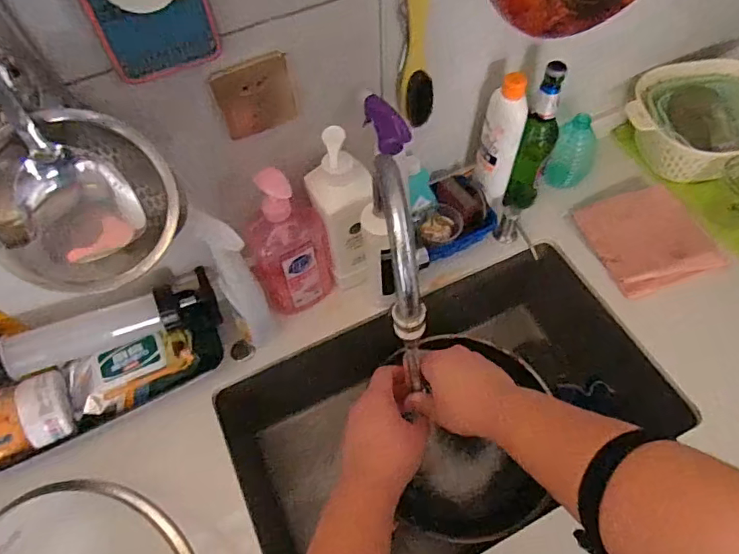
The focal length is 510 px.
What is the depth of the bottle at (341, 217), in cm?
70.3
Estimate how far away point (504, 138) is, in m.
0.74
